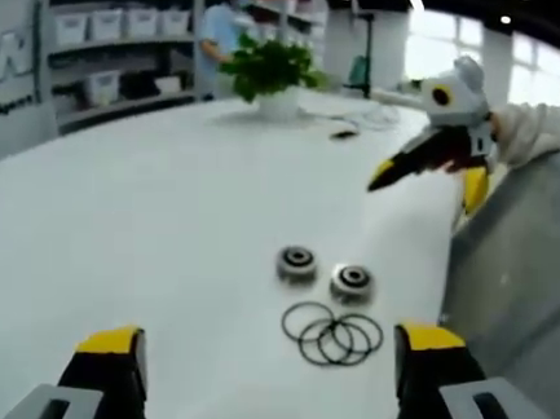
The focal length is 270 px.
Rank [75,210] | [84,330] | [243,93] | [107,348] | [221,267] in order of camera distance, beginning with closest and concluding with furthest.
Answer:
[107,348], [84,330], [221,267], [75,210], [243,93]

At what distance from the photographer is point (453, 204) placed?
0.432 metres

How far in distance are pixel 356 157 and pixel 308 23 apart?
4.203 metres

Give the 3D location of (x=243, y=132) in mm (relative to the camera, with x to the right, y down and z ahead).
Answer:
(-102, -219, 760)

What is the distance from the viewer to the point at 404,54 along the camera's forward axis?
3.858 m

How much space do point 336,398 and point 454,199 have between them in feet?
1.439

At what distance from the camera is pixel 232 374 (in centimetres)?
17.2

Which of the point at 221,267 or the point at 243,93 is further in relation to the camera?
the point at 243,93

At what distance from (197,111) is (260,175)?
743 mm

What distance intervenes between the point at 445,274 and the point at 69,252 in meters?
0.450

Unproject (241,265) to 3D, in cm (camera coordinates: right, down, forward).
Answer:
(-4.0, 5.8, 27.9)

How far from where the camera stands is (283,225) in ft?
1.149

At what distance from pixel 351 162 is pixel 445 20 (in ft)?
16.183

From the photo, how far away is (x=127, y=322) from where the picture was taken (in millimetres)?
198

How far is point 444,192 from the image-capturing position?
18.80 inches

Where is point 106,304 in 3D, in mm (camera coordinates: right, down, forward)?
(-161, 91, 210)

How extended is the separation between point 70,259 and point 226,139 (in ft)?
1.715

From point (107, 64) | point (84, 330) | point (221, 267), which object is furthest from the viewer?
point (107, 64)

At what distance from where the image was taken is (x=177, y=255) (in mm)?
285

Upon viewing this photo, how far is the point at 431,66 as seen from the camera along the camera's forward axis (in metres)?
3.672

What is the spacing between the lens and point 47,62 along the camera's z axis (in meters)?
1.298

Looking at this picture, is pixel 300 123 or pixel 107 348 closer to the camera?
pixel 107 348

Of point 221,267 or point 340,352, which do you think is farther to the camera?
point 221,267
